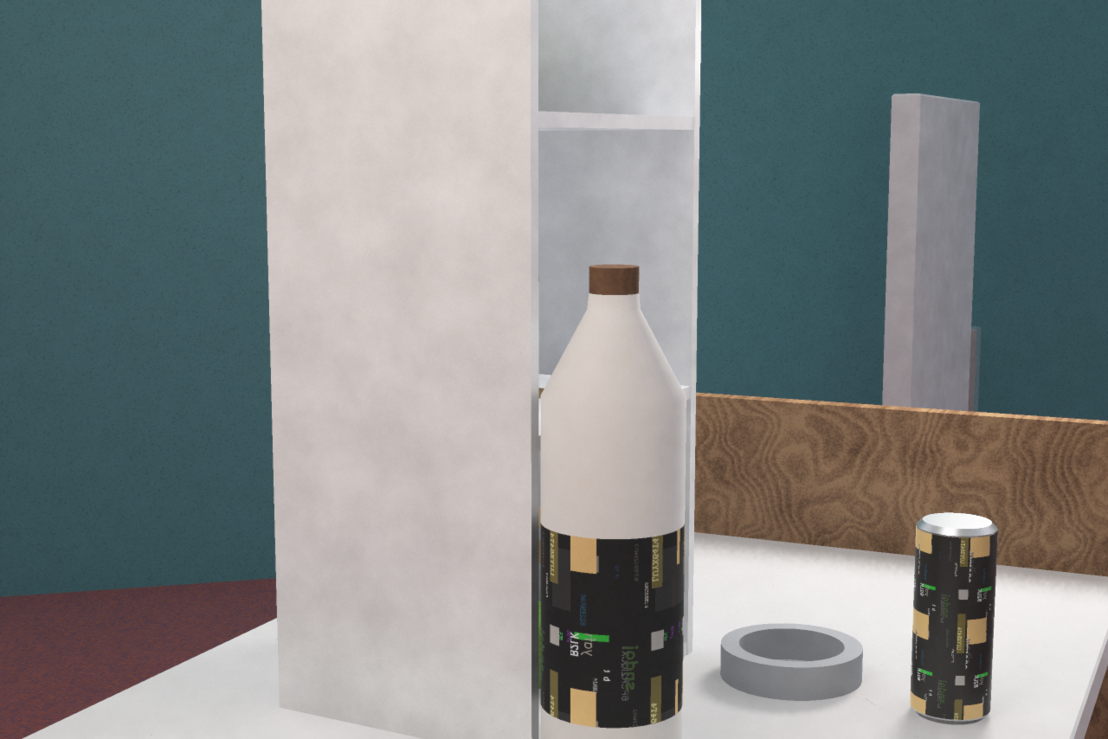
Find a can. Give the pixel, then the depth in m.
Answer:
(953, 618), 1.033 m

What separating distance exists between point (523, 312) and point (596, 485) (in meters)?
0.115

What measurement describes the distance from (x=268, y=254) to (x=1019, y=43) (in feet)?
11.591

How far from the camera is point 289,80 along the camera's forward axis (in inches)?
39.69

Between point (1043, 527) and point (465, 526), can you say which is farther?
point (1043, 527)

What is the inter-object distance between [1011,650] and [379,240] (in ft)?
1.924

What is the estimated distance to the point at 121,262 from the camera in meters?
3.667

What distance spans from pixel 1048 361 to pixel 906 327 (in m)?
1.512

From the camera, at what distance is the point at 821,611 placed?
1301mm

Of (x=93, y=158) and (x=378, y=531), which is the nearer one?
(x=378, y=531)

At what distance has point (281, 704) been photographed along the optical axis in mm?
1077

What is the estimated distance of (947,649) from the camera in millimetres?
1037

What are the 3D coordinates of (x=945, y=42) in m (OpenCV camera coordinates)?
(1.026, -0.856, 4.116)

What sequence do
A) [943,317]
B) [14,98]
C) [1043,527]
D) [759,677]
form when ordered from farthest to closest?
[14,98] → [943,317] → [1043,527] → [759,677]

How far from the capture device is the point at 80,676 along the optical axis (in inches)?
124.03

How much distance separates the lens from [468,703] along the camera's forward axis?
3.285ft

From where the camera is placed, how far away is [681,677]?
96.1 cm

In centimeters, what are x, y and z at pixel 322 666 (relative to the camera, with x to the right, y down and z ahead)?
(-15.6, 20.0, 105.6)
